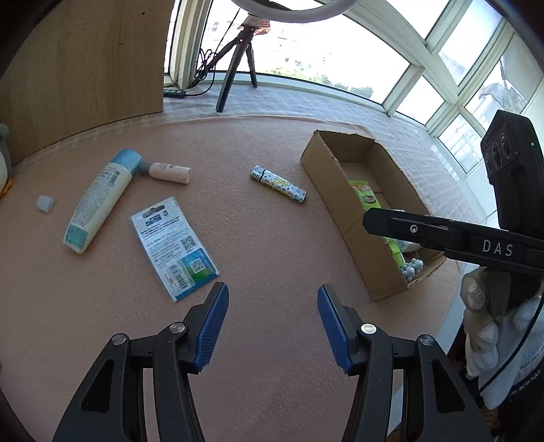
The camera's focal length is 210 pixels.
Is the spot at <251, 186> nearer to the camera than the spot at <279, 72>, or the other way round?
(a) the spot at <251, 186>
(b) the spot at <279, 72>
(a) the spot at <251, 186>
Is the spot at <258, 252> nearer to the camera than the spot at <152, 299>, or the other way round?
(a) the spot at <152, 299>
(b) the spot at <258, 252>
(a) the spot at <152, 299>
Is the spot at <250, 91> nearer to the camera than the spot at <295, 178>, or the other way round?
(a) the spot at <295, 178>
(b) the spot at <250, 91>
(a) the spot at <295, 178>
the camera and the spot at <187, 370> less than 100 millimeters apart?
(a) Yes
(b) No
(a) Yes
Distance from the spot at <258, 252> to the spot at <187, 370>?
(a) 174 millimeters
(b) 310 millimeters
(a) 174 millimeters
